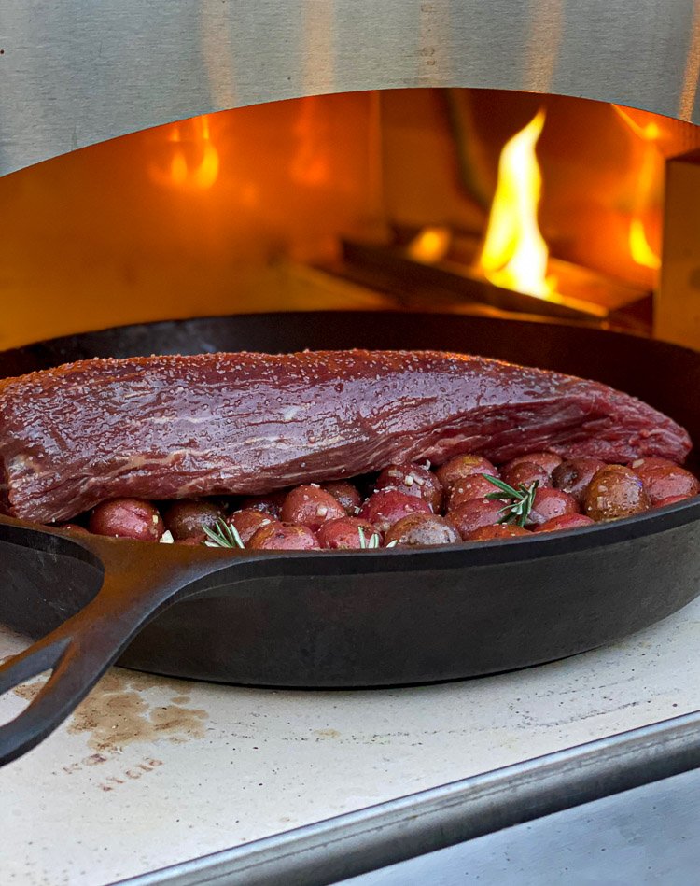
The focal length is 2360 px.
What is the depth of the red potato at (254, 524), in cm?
93.3
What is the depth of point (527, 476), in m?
0.988
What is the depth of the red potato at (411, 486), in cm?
97.4
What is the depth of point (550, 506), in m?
0.942
